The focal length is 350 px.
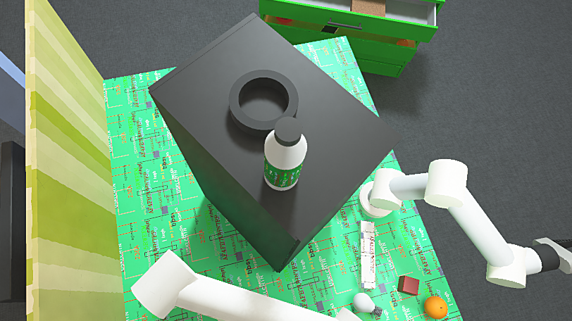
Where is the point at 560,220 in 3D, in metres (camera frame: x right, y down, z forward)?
(1.455, 0.320, 1.884)

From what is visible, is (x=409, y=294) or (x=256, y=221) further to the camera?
(x=409, y=294)

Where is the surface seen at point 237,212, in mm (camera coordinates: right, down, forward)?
(-105, 111, 745)

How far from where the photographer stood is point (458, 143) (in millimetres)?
2017

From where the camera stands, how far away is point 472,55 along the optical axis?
226.3cm

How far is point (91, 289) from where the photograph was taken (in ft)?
2.575

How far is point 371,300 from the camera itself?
97.7cm

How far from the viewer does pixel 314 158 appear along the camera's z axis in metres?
0.516

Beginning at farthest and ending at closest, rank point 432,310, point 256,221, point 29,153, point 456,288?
point 456,288
point 432,310
point 29,153
point 256,221

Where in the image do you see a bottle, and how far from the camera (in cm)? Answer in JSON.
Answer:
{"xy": [284, 153], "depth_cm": 38.9}

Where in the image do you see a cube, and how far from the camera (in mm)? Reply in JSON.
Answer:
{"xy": [408, 285], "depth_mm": 990}

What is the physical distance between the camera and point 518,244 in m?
1.819

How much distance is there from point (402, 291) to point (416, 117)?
1.321 meters

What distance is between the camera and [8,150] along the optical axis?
159.2 cm

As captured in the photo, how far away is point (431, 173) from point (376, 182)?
0.541ft

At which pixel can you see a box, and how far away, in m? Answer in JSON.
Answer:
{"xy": [366, 255], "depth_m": 1.020}

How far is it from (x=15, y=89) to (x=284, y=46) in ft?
4.183

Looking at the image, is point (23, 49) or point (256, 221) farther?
point (23, 49)

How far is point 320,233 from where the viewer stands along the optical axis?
1.071 m

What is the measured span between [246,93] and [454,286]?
1.635 metres

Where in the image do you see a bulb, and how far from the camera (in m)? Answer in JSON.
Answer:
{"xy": [365, 305], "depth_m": 0.955}
